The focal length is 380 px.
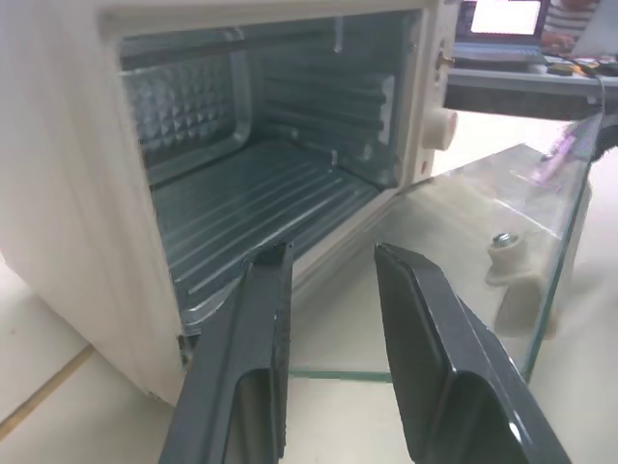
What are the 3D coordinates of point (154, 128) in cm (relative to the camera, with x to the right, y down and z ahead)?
(-14.4, -9.8, 35.2)

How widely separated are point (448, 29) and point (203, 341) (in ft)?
1.052

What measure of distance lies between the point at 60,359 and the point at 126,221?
6.12 inches

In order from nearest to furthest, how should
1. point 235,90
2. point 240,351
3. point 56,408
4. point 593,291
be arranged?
1. point 240,351
2. point 56,408
3. point 593,291
4. point 235,90

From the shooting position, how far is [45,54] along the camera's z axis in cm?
10.9

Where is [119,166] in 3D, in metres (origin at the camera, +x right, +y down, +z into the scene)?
(-0.058, -0.020, 0.117)

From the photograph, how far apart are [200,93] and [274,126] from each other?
0.086 metres

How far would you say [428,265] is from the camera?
8.0cm

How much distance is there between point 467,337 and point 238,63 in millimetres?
401

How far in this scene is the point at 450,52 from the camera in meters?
0.316

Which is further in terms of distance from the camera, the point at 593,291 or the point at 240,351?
the point at 593,291

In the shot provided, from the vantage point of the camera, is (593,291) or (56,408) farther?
(593,291)

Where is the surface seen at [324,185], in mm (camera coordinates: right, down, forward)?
(15, -44, 352)

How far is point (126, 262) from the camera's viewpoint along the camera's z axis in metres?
0.137

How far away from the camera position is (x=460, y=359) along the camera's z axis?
0.060 meters

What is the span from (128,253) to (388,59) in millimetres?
263

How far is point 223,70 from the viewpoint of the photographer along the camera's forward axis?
15.28 inches

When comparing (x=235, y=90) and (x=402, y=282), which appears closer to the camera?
(x=402, y=282)

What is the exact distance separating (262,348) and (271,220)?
0.242m

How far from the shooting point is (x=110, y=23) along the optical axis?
10.2 centimetres

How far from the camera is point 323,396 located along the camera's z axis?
201 millimetres

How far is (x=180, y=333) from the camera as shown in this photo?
16.3 centimetres

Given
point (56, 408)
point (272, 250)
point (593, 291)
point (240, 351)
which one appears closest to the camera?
point (240, 351)
